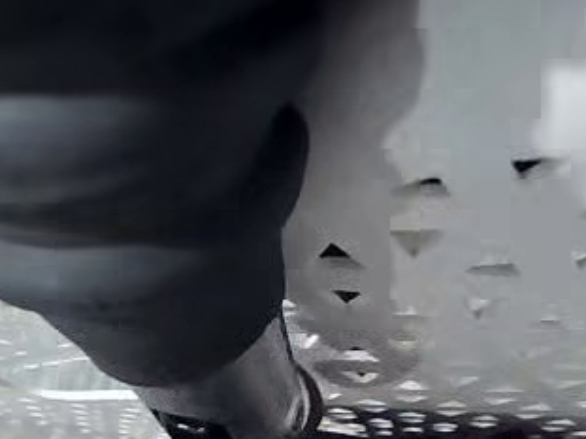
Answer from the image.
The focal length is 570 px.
The wall at pixel (509, 245) sits 3.5 in from the camera.
The Euclidean distance from point (134, 372) to the wall at pixel (509, 245) measures 2.3 in.
The camera is separated from point (228, 277) by 2.6 in.
From the viewpoint, point (119, 406) is farther than point (10, 125) by approximately 4.8 in.
Point (108, 317) has a depth from the camera of 2.5 in.
Of point (577, 309) and point (134, 372), nearest the camera position is point (134, 372).
